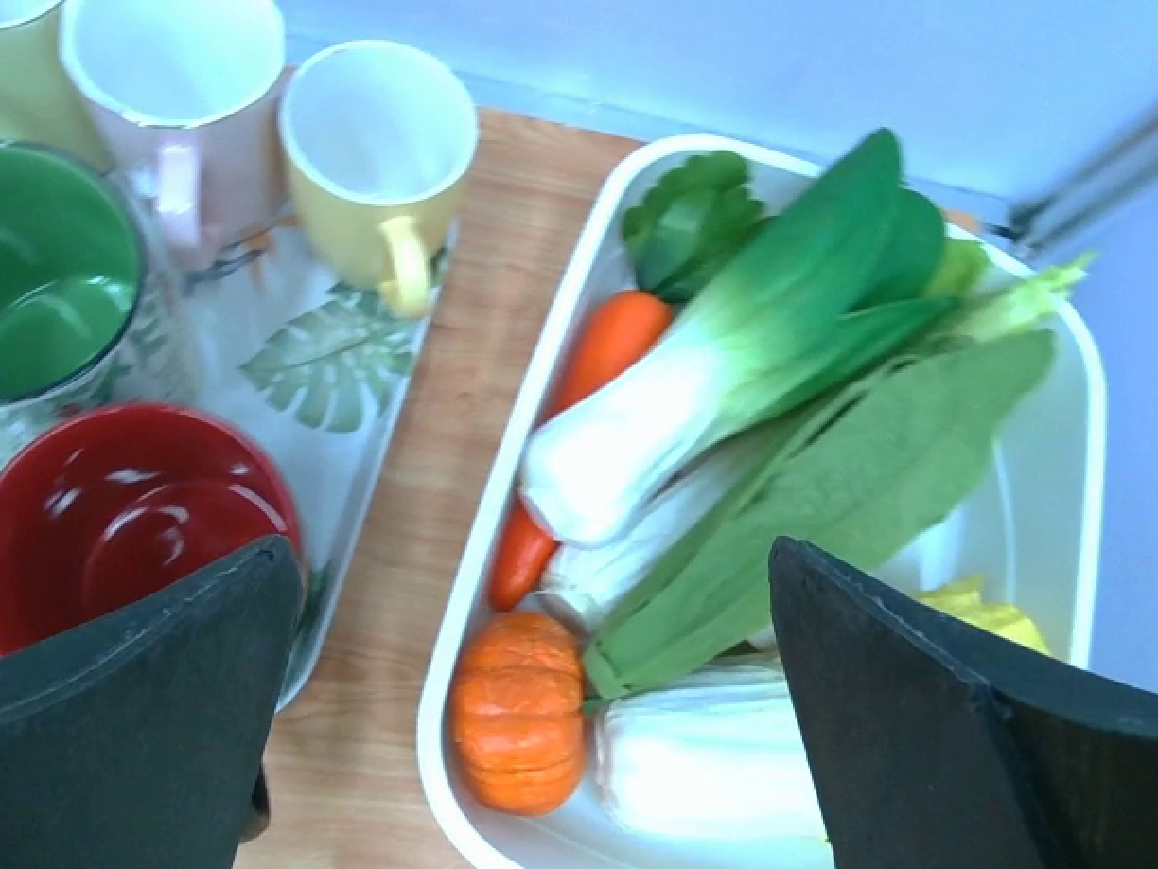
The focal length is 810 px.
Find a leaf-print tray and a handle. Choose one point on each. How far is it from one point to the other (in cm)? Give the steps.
Leaf-print tray: pixel (303, 349), depth ≈ 41.0 cm
Handle: pixel (403, 292), depth ≈ 33.3 cm
Gap in the image plane ≈ 6.5 cm
Depth gap = 41.0 − 33.3 = 7.7 cm
Distance = √(gap in the image plane² + depth gap²) = √(6.5² + 7.7²) = 10.1 cm
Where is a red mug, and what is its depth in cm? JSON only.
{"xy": [142, 491], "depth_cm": 34.0}
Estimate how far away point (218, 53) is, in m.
0.33
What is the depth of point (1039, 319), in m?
0.40
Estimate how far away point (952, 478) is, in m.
0.35
